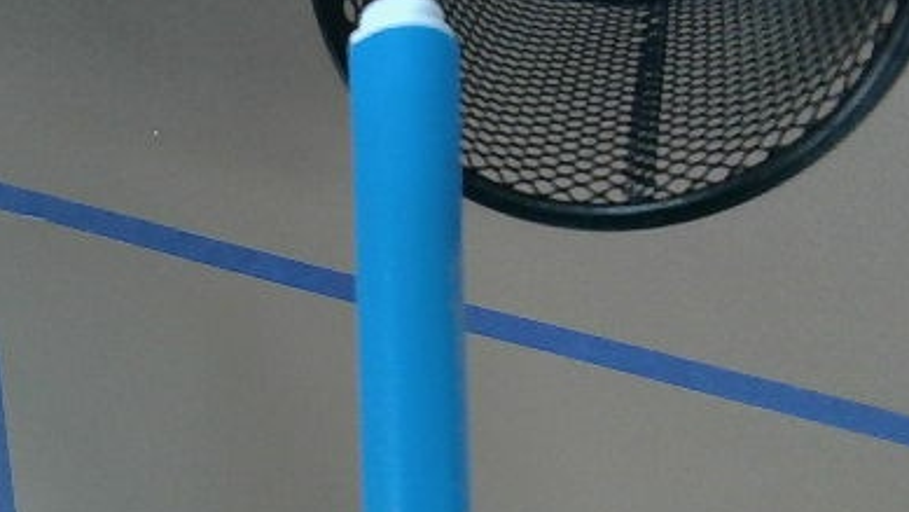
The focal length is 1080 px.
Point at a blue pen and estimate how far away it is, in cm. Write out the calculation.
Pixel: (403, 52)
Endpoints: (362, 457), (465, 455)
Apparent span = √((465 − 362)² + (457 − 455)²) = 103 px
Real span ≈ 1.3 cm
Distance from the camera = focal length × real span / apparent span = 1080 × 1.3 / 103 = 13.6 cm
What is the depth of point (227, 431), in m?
0.377
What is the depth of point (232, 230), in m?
0.324
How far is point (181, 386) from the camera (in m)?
0.371
